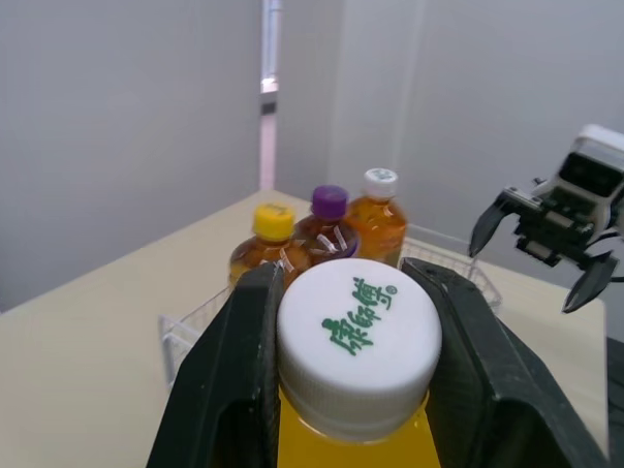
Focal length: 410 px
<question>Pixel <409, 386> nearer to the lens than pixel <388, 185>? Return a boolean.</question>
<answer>True</answer>
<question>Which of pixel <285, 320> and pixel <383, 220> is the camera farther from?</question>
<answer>pixel <383, 220></answer>
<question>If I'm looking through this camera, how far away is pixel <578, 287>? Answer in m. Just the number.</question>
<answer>0.322</answer>
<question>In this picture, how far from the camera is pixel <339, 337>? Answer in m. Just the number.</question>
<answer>0.074</answer>
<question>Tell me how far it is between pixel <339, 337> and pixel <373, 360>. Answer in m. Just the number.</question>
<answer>0.007</answer>
